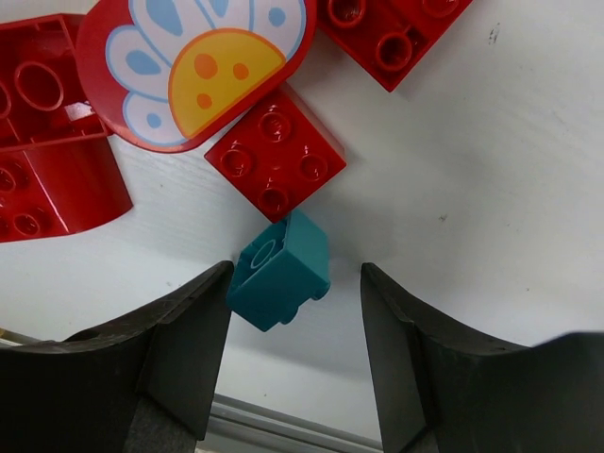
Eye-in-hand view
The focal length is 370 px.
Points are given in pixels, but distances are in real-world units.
distance from the spot at (381, 115) to the spot at (217, 109) is roughly 56 millimetres
The range from the camera to the spot at (380, 293) is 109 millimetres.
The spot at (428, 34) appears at a camera distance of 94 millimetres.
In the depth comparison of the spot at (196, 101) and the spot at (491, 394), the closer one is the spot at (491, 394).
The spot at (271, 428) appears at a camera distance of 204 millimetres.
In this image, the depth of the spot at (381, 115) is roughly 123 millimetres.
Measured point to point, the spot at (271, 428) and the spot at (380, 293) are 140 millimetres apart.
The spot at (217, 109) sits 93 millimetres from the camera.
